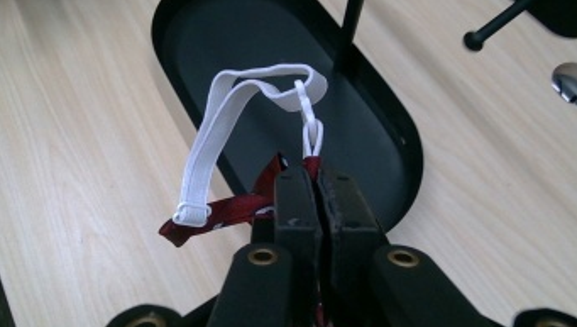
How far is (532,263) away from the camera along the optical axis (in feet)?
0.952

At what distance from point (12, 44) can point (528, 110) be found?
0.492 meters

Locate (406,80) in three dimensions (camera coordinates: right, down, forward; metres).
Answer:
(0.110, -0.077, 0.347)

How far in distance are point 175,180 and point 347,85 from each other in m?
0.176

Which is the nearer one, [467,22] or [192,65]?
[192,65]

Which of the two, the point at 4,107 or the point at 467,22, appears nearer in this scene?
the point at 4,107

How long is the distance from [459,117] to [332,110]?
114mm

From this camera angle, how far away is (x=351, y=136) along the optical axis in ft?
1.061

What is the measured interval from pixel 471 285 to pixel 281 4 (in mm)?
304

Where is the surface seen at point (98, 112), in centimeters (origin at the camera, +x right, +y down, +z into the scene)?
(-17.2, -4.6, 32.5)

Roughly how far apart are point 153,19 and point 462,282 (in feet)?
1.125

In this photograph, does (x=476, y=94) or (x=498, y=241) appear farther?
(x=476, y=94)

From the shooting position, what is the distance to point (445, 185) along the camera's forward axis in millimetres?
311

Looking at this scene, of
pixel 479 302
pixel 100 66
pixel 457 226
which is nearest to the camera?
pixel 479 302

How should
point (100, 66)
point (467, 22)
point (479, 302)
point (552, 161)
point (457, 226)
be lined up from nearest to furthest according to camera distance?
point (479, 302)
point (457, 226)
point (552, 161)
point (100, 66)
point (467, 22)

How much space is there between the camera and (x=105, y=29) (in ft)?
1.176

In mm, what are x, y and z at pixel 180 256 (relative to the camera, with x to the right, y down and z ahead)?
(-85, 73, 282)

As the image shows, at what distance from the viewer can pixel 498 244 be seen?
0.295 m

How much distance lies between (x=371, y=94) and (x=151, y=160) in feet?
0.661

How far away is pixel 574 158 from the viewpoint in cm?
32.3

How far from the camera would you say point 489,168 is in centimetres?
31.8

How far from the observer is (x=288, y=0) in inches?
14.56

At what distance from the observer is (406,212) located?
0.952ft
